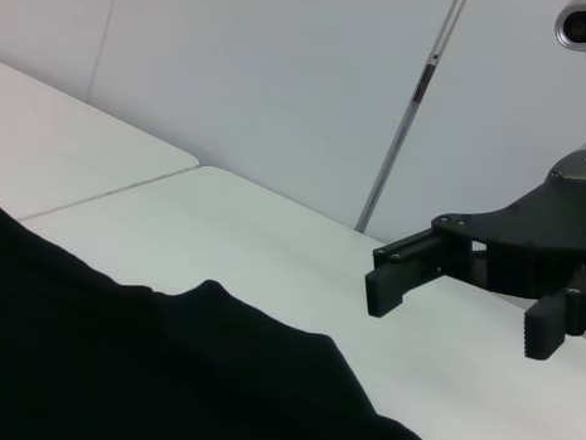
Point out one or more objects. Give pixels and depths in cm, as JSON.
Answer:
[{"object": "bench", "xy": [272, 225], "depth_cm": 80.5}, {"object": "shirt", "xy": [109, 414], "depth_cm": 40.3}]

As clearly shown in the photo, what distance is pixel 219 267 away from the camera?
651 mm

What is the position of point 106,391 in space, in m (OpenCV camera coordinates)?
(-0.101, 0.093, 0.411)

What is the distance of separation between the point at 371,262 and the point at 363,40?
0.800 feet

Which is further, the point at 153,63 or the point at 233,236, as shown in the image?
the point at 153,63

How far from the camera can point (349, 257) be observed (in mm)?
796

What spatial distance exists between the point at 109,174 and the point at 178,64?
0.214 meters

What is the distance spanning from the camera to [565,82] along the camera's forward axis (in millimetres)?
806

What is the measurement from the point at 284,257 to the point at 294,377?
228 mm

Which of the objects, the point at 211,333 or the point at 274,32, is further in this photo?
the point at 274,32

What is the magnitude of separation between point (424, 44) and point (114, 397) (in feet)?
1.840

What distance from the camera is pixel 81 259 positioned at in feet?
1.869

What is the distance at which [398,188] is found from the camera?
2.874 feet

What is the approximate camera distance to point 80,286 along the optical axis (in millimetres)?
523

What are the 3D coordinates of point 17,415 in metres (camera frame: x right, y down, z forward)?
(-0.138, 0.098, 0.376)

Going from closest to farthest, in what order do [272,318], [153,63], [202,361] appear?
[202,361] → [272,318] → [153,63]

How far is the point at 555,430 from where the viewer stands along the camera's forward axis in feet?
1.968

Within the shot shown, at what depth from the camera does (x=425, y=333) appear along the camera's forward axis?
2.242 ft
